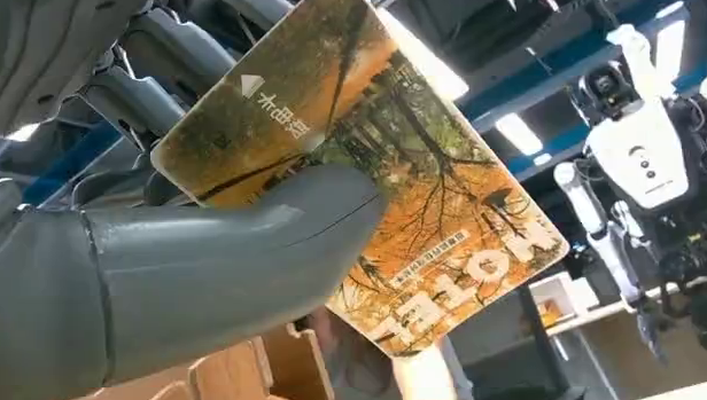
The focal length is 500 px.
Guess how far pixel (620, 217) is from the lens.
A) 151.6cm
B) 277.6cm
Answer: A
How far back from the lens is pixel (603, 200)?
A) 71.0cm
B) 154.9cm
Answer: B
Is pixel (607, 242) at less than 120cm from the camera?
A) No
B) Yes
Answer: A
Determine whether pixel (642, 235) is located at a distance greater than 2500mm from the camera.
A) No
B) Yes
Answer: A
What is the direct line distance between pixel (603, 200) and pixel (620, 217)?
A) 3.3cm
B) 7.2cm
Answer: B
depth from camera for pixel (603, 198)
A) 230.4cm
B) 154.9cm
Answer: B
